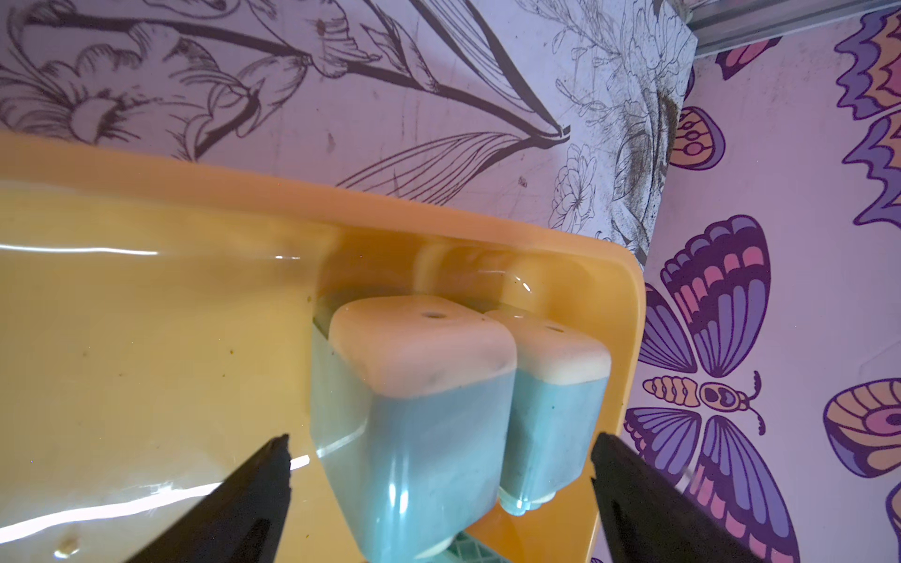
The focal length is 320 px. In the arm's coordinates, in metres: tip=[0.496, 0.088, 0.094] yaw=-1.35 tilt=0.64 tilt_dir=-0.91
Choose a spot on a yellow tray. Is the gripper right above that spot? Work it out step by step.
Yellow tray: at (439, 215)
Spot straight below the gripper: (443, 454)
Error right in the picture ≈ 0.004 m
Error up in the picture ≈ 0.067 m
Picture right, in the arm's axes = (cos(yaw), sin(yaw)) = (cos(-1.35), sin(-1.35)) = (0.219, -0.976)
Picture up, in the arm's axes = (-sin(yaw), cos(yaw)) = (0.976, 0.219)
Move = error right × picture right + error up × picture up = 0.004 × (0.219, -0.976) + 0.067 × (0.976, 0.219) = (0.066, 0.011) m
New position = tip + move = (0.496, 0.088) + (0.066, 0.011) = (0.562, 0.099) m
Length of the move = √(0.066² + 0.011²) = 0.067 m
Lined up (within 0.02 m)? 0.067 ≥ 0.02, so no
